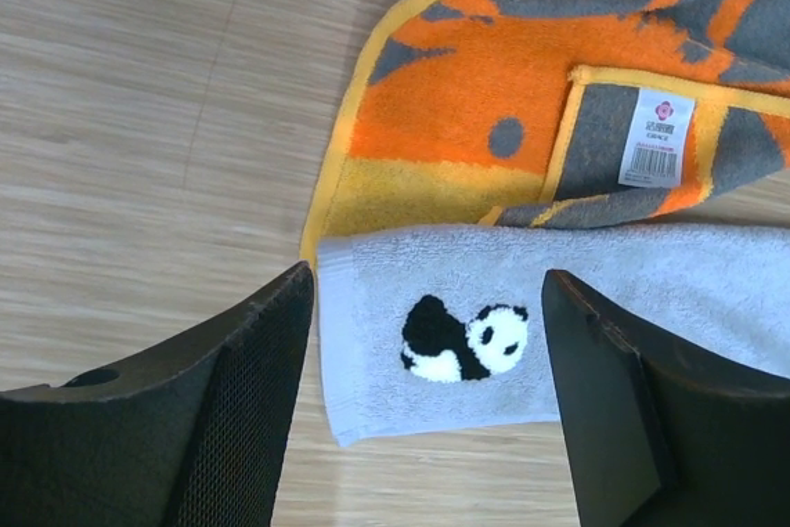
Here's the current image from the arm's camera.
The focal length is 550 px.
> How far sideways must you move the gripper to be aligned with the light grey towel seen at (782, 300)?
21.0 centimetres right
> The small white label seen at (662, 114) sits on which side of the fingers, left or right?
Right
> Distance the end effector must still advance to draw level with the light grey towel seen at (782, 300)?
8.2 centimetres
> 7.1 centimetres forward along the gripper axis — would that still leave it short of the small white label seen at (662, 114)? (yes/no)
Yes
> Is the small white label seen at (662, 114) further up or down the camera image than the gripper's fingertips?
Up
